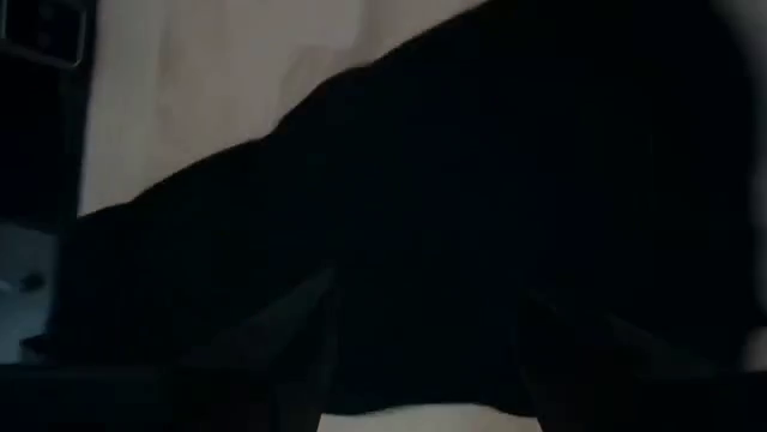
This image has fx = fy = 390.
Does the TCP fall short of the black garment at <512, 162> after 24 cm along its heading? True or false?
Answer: false
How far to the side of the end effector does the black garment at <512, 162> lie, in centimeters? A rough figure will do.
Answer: 6 cm right
